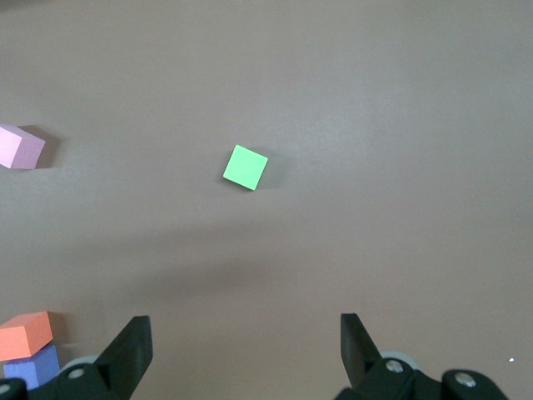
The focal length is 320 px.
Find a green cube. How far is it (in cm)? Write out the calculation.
Pixel: (246, 167)
Edge pixels: (229, 160), (262, 175)
Span in the image = √((262 - 229)² + (175 - 160)²) = 36 px
Real span ≈ 6.2 cm
Distance = focal length × real span / span in the image = 320 × 6.2 / 36 = 55.1 cm
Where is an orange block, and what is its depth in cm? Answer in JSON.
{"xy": [26, 332], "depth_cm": 57.3}
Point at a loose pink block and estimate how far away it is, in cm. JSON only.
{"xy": [21, 147], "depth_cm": 56.3}
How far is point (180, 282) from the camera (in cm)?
63.7
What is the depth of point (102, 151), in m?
0.62
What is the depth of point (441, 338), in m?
0.64
